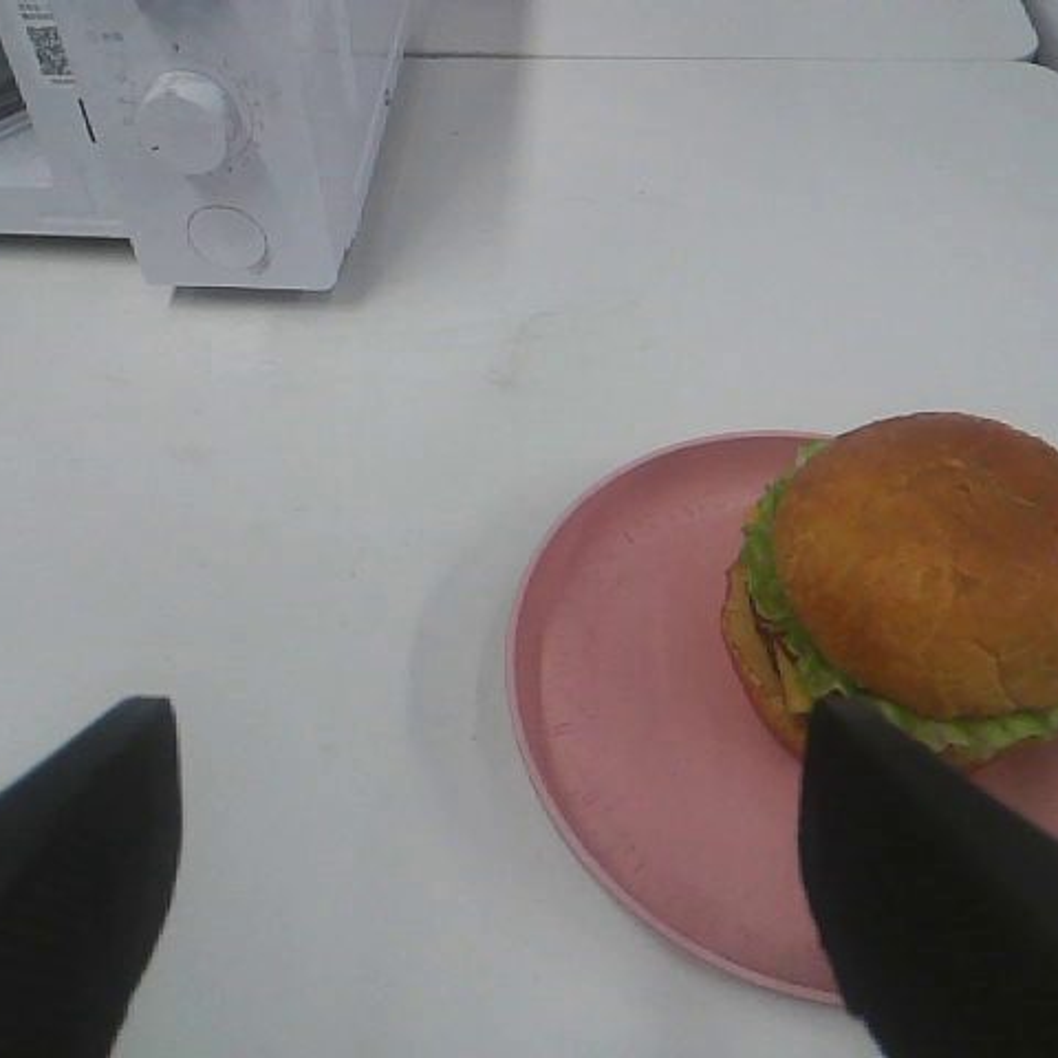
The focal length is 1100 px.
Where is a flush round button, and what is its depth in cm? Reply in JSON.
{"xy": [225, 236], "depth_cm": 50.2}
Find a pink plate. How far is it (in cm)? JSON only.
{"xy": [662, 781], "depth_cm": 37.1}
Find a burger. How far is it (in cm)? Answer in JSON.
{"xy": [926, 571], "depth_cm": 31.6}
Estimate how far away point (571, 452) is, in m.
0.475
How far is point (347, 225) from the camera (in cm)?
53.4
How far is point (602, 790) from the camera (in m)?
0.369
